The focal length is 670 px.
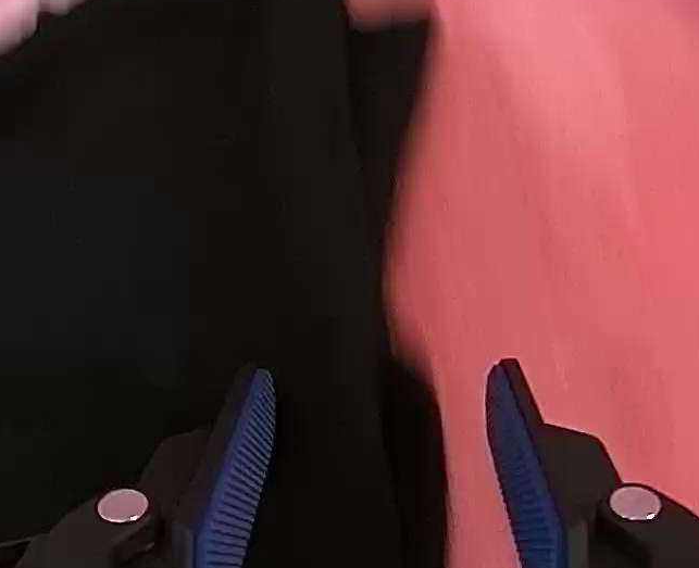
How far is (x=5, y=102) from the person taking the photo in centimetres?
22.9

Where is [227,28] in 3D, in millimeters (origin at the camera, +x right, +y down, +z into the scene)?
(-41, -83, 205)

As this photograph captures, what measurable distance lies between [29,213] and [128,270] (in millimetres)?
51

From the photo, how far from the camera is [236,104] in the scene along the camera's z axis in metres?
0.189

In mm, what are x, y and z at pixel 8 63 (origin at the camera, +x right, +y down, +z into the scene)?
(-143, -87, 239)

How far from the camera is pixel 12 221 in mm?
197

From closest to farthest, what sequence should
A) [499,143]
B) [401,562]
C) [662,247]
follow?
[401,562], [662,247], [499,143]

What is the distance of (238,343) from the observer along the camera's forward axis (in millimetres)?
159

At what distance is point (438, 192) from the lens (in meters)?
0.182

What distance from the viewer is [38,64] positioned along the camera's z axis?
23.0 centimetres

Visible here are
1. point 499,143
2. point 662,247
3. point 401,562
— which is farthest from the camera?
point 499,143

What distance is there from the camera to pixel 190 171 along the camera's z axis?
183mm

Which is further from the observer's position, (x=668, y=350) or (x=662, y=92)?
(x=662, y=92)

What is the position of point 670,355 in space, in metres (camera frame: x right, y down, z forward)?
(0.077, 0.019, 0.149)

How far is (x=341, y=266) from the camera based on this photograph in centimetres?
16.2

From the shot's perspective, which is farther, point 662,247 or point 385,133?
point 385,133

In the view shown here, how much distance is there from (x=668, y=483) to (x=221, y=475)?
0.104 metres

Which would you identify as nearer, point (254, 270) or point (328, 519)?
point (328, 519)

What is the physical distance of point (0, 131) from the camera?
0.222m

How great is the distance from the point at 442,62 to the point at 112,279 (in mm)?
121

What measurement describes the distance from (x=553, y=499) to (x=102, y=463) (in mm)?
118

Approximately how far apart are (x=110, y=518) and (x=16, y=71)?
8.64 inches

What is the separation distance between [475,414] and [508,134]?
0.270 ft
